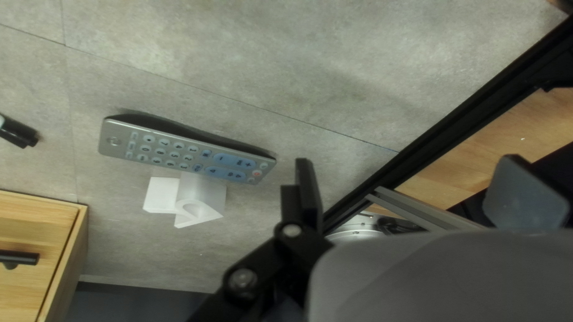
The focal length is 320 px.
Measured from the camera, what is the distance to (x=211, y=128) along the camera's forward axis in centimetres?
29.5

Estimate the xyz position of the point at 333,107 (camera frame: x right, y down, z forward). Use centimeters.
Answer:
(4.2, -5.2, 27.6)

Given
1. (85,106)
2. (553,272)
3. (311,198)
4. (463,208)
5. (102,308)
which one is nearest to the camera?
(553,272)

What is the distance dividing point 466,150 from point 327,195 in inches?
6.26

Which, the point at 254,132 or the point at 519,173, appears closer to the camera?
the point at 519,173

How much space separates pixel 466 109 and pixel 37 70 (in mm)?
339

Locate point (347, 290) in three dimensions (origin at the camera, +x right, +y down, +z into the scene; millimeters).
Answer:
(14, 28, 74)

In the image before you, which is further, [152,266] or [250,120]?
[152,266]

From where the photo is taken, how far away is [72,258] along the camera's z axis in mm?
400

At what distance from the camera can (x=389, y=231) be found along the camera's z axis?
1.479 feet

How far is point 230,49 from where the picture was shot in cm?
22.9

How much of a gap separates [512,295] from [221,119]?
250mm

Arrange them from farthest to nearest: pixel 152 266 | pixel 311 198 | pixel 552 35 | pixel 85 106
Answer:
pixel 152 266 > pixel 85 106 > pixel 552 35 > pixel 311 198

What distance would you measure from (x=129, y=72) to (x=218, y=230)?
291 mm

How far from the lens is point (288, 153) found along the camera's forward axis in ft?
1.077

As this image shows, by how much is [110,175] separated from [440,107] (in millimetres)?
340

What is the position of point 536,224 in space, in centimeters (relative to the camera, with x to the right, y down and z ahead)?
(9.9, 2.2, 12.6)

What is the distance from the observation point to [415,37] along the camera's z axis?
0.732ft

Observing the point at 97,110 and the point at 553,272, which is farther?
the point at 97,110

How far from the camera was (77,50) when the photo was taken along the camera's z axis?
22.6 centimetres

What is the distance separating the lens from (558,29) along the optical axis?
0.220 m

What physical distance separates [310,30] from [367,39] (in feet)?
0.135

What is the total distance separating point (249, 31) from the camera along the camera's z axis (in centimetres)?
21.7
